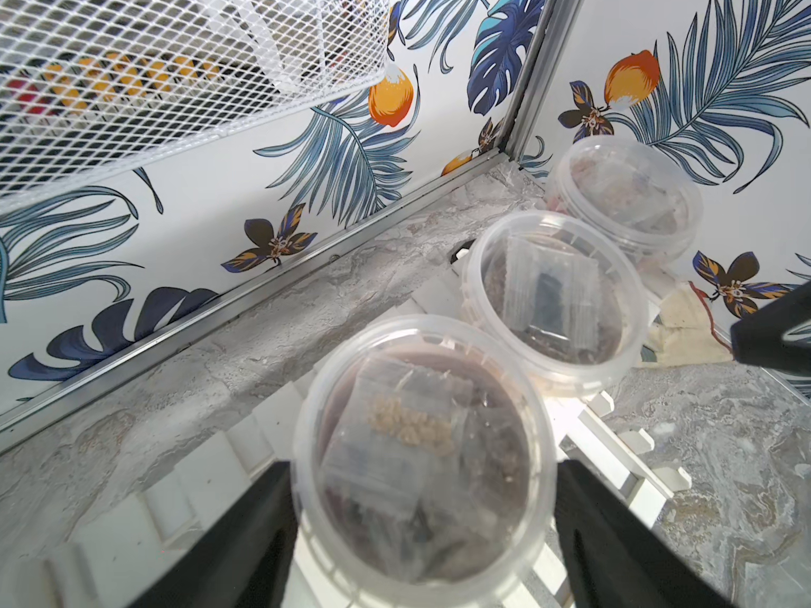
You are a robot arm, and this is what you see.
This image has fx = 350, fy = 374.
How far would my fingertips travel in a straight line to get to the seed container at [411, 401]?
2.0 centimetres.
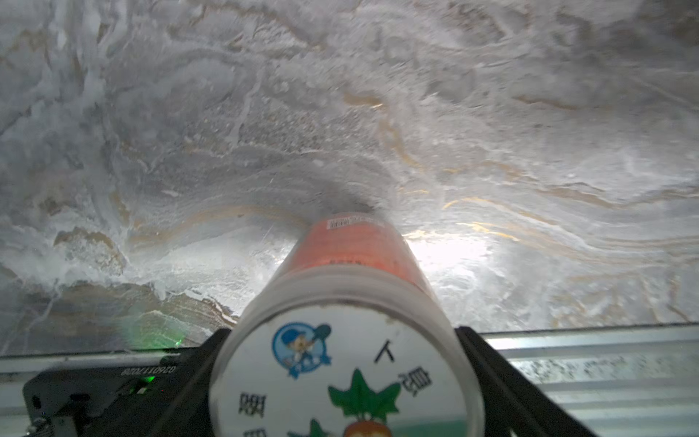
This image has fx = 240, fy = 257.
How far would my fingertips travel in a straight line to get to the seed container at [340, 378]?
3.6 centimetres.
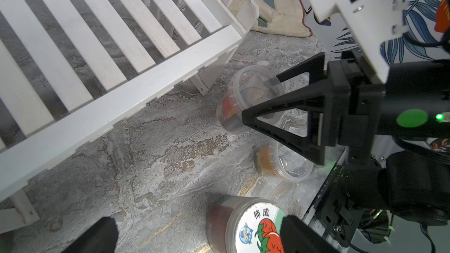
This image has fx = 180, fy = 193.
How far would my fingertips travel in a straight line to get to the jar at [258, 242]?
13.8 centimetres.
